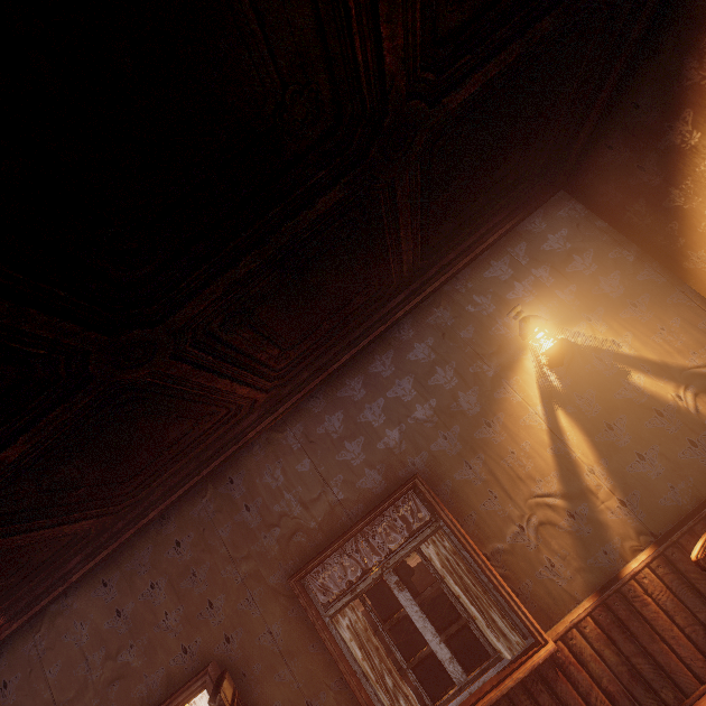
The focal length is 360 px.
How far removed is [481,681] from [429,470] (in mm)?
1663

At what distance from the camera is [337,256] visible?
8.27 ft

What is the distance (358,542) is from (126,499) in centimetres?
225

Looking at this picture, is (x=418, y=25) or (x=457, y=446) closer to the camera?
(x=418, y=25)

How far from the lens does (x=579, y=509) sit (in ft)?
10.3

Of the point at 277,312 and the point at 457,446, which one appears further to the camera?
the point at 457,446

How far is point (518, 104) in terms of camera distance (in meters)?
2.49

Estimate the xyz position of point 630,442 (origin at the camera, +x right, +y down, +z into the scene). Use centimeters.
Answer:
(246, 79, 319)

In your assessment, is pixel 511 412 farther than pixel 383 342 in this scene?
No

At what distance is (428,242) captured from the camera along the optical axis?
3292mm

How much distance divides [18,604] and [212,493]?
2.33 meters

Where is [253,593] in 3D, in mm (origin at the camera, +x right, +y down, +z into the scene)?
(-950, 2305, 3430)

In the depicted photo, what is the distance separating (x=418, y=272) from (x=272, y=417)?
2130 millimetres

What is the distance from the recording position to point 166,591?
3.58m

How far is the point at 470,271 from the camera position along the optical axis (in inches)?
152

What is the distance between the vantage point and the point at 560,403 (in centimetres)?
337

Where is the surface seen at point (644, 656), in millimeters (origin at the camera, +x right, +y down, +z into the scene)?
(2257, 2342, 2771)

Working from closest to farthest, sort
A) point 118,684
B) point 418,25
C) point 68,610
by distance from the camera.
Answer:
point 418,25
point 118,684
point 68,610

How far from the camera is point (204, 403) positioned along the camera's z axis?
2.95 m

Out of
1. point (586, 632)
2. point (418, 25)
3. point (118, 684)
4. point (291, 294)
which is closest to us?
point (418, 25)

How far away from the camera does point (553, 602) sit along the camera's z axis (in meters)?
2.99

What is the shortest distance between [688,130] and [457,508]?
3.45 m

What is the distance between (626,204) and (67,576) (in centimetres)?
673
